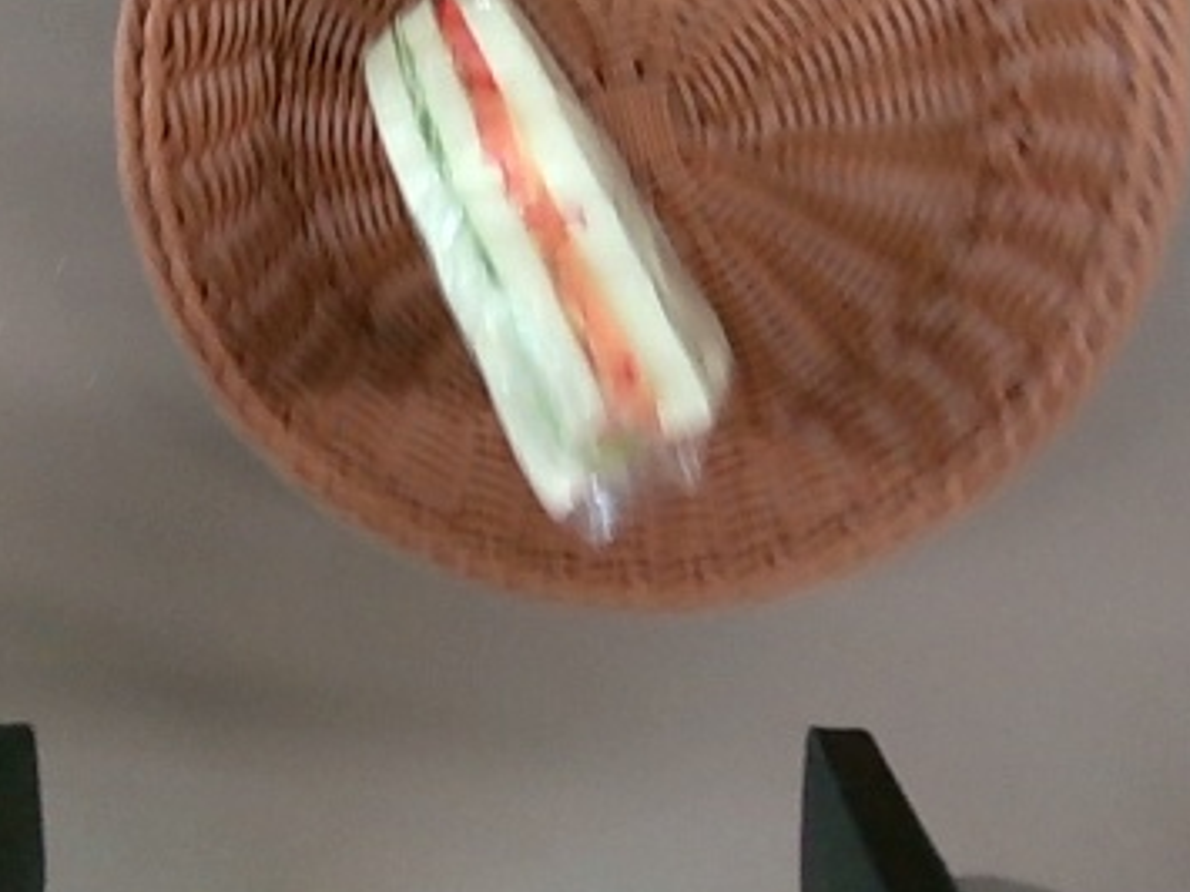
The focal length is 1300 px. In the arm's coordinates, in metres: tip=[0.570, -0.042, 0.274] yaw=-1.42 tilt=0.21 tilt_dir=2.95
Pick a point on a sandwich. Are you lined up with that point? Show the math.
Sandwich: at (591, 330)
Where the gripper would land: (524, 292)
Error right in the image ≈ 0.017 m
Error up in the image ≈ -0.007 m
Image right, in the arm's axes = (cos(yaw), sin(yaw)) = (cos(-1.42), sin(-1.42)) = (0.150, -0.989)
Image up, in the arm's axes = (-sin(yaw), cos(yaw)) = (0.989, 0.150)
Move = error right * image right + error up * image up = 0.017 * (0.150, -0.989) + (-0.007) * (0.989, 0.150) = (-0.004, -0.018) m
New position = tip + move = (0.570, -0.042) + (-0.004, -0.018) = (0.566, -0.060) m
Distance to move = sqrt((-0.004)^2 + (-0.018)^2) = 0.018 m
Lined up (within 0.02 m)? 0.018 < 0.02, so yes
